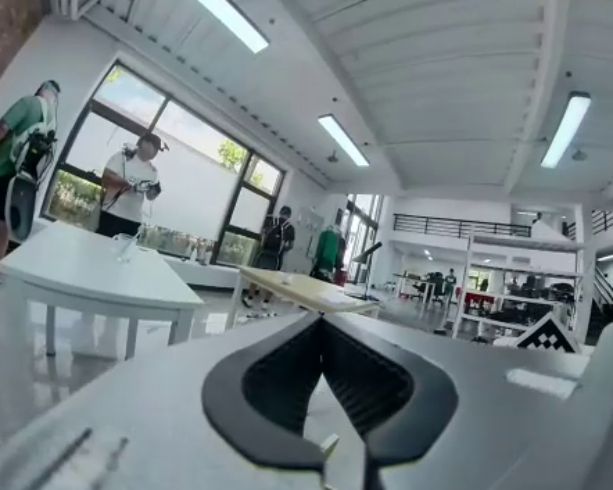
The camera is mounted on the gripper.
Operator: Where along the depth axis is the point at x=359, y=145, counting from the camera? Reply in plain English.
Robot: Seen from the camera, the point at x=359, y=145 lies at a depth of 2.95 meters.
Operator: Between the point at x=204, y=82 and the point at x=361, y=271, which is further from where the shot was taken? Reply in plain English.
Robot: From the camera's viewpoint, the farther of the point at x=361, y=271 and the point at x=204, y=82 is the point at x=361, y=271.
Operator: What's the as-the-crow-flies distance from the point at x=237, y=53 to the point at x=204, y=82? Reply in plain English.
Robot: Between the point at x=237, y=53 and the point at x=204, y=82, the distance is 0.84 meters.
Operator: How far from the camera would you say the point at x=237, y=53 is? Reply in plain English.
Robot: In this image, the depth of the point at x=237, y=53 is roughly 1.67 meters.
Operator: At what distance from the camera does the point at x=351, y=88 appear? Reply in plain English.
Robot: Seen from the camera, the point at x=351, y=88 lies at a depth of 1.81 meters.
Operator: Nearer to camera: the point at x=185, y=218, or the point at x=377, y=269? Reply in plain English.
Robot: Out of the point at x=185, y=218 and the point at x=377, y=269, closest to the camera is the point at x=185, y=218.
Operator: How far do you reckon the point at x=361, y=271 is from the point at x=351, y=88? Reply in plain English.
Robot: The Euclidean distance from the point at x=361, y=271 to the point at x=351, y=88 measures 5.00 meters.
